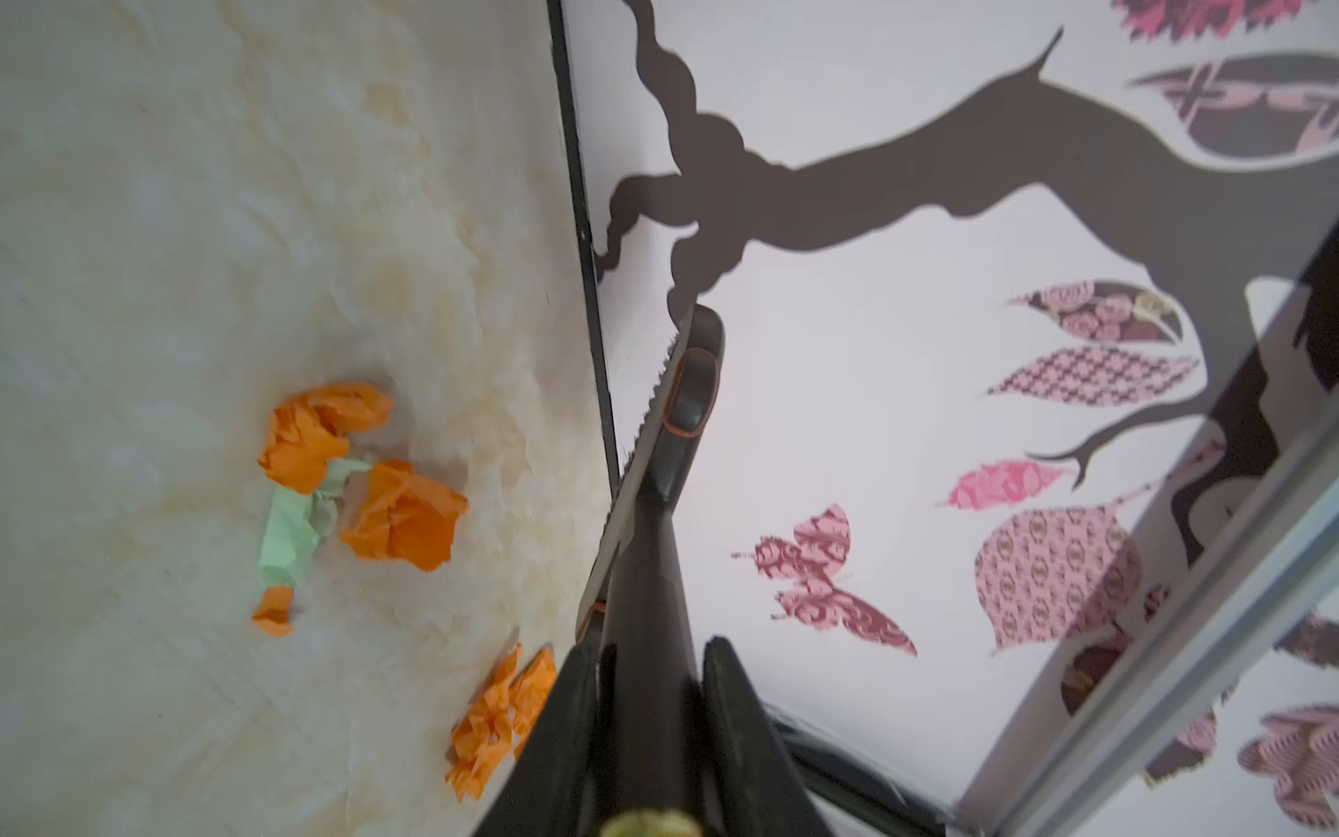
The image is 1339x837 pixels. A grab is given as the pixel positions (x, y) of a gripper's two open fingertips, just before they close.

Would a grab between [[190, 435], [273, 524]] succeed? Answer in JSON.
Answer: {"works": false, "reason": "misses"}

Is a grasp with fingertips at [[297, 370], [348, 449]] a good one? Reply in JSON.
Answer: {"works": true}

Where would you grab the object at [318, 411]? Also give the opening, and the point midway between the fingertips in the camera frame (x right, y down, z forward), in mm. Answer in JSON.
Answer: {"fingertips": [[283, 523], [347, 350]], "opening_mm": 71, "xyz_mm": [-139, 15, 196]}

